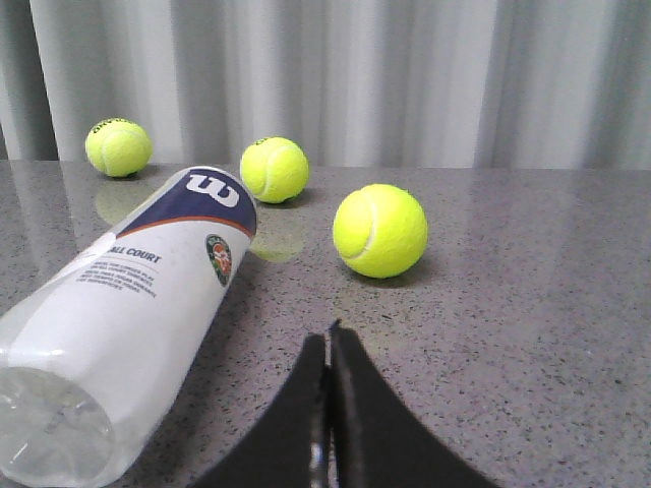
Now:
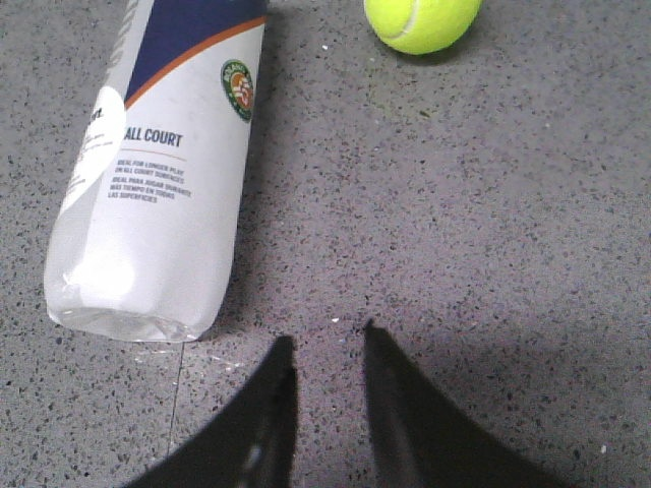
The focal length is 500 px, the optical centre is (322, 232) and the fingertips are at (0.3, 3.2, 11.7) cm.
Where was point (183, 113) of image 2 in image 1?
[167, 246]
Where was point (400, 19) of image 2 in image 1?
[361, 238]
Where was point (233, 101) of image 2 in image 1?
[212, 259]
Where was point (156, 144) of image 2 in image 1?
[135, 257]
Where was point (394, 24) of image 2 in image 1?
[356, 243]
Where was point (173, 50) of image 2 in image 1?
[170, 214]
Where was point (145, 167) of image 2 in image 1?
[120, 267]
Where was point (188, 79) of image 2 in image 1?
[178, 230]
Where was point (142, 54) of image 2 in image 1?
[143, 215]
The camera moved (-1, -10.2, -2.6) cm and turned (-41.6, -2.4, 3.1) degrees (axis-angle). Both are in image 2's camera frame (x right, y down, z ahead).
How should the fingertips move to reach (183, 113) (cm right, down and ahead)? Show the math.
Same point in image 1: (167, 246)
Lens distortion: small
Without the rotation = (167, 246) rotated by (41.6, 2.4, -3.1) degrees = (138, -172)
Shift in y = -172 - 113 = -285 px
Pixels from centre = -172 - 232 = -404 px
Depth = (focal length * move down - pixels from centre * move ahead) / shift = (500 * (-10.2) - (-404) * (-2.6)) / (-285) = (-5100 - 1050.4) / (-285) = -6150.4 / (-285) = 21.6 cm
Right of the camera = (x - centre x) * depth / focal length = (183 - 322) * 21.6 / 500 = -6.0 cm
Down from the camera = (y - centre y) * depth / focal length = (113 - 232) * 21.6 / 500 = -5.1 cm
From the fingertips = (right, down, depth) - fingertips = (-6.0, -5.1, 21.6) - (0.3, 3.2, 11.7) = (-6.3, -8.3, 9.9) cm
Between the fingers? no
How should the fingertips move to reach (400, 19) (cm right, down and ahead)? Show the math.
Same point in image 1: (361, 238)
Lens distortion: small
Without the rotation = (361, 238) rotated by (41.6, 2.4, -3.1) degrees = (387, -206)
Shift in y = -206 - 19 = -225 px
Pixels from centre = -206 - 232 = -438 px
Depth = (focal length * move down - pixels from centre * move ahead) / shift = (500 * (-10.2) - (-438) * (-2.6)) / (-225) = (-5100 - 1138.8) / (-225) = -6238.8 / (-225) = 27.7 cm
Right of the camera = (x - centre x) * depth / focal length = (400 - 322) * 27.7 / 500 = 4.3 cm
Down from the camera = (y - centre y) * depth / focal length = (19 - 232) * 27.7 / 500 = -11.8 cm
From the fingertips = (right, down, depth) - fingertips = (4.3, -11.8, 27.7) - (0.3, 3.2, 11.7) = (4.0, -15.0, 16.0) cm
Between the fingers? no
